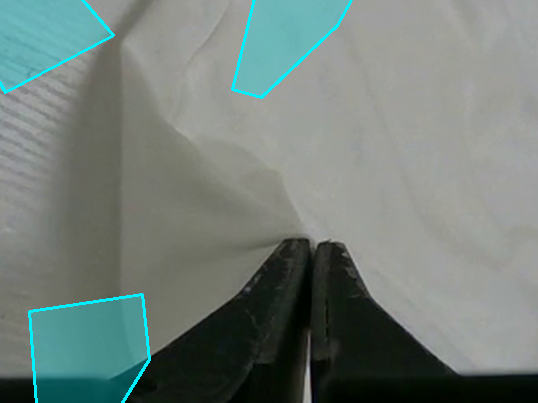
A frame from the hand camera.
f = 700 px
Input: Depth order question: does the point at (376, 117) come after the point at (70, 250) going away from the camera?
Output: yes
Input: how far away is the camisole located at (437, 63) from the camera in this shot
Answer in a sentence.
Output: That's 287 mm.
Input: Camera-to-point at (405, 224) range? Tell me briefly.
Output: Estimated at 275 mm.
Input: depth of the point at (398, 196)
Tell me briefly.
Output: About 271 mm.
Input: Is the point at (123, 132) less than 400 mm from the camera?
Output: yes
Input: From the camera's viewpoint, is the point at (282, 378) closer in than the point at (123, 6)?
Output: yes
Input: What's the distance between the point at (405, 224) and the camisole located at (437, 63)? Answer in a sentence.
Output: I get 70 mm.
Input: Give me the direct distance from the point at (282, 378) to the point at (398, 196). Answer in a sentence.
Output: I get 186 mm.
